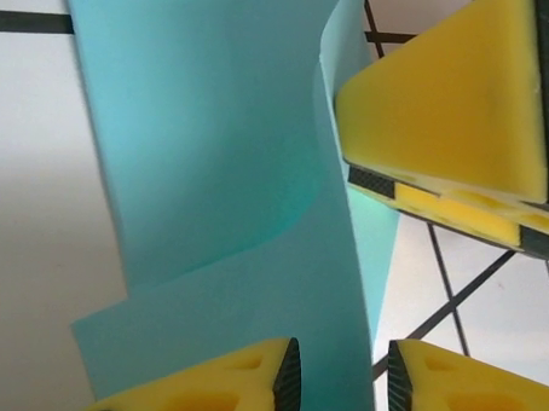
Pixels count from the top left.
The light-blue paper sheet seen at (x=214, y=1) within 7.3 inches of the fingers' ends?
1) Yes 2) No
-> 1)
